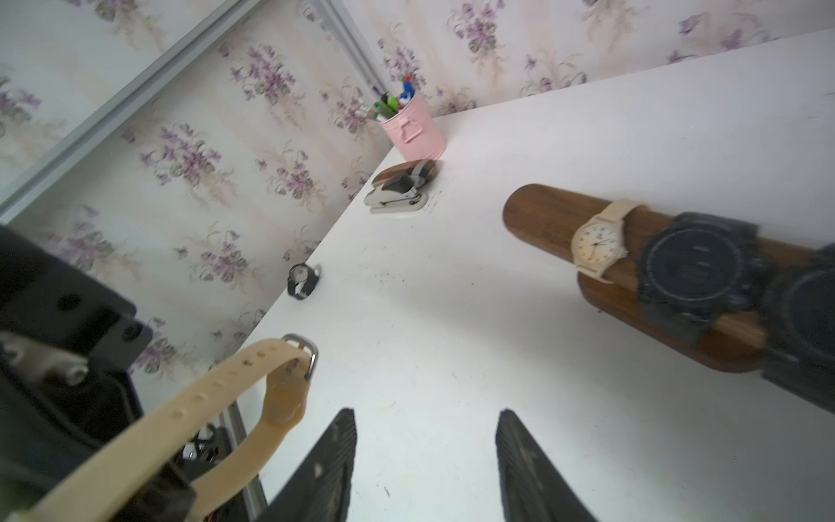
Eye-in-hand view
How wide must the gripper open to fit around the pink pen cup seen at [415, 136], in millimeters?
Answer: That'd be about 84 millimeters.
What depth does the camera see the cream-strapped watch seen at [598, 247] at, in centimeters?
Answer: Depth: 20.2 centimeters.
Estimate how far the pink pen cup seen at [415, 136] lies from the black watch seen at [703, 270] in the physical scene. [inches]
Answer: They're about 19.2 inches apart.
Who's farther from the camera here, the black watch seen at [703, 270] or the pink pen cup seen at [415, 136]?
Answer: The pink pen cup is further away.
